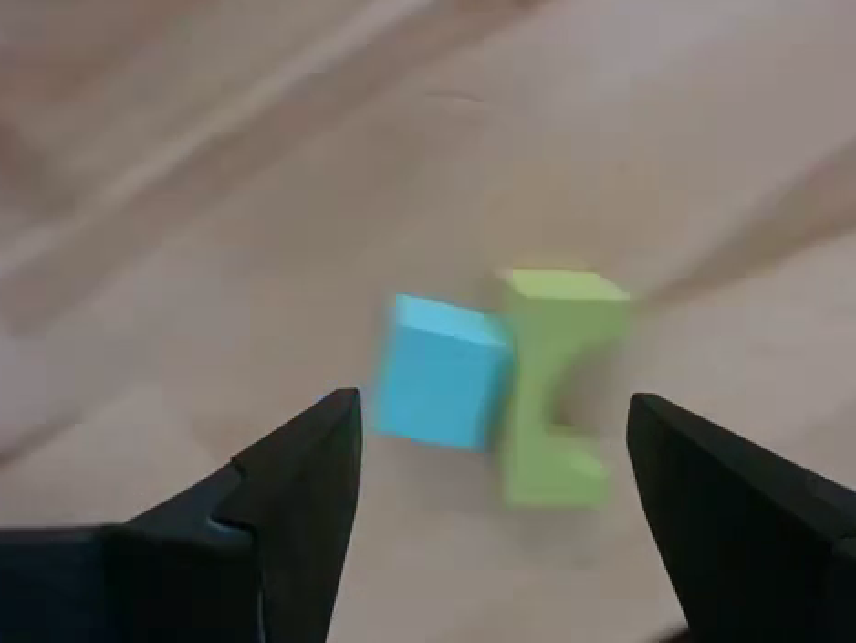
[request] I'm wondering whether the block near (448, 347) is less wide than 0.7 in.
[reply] no
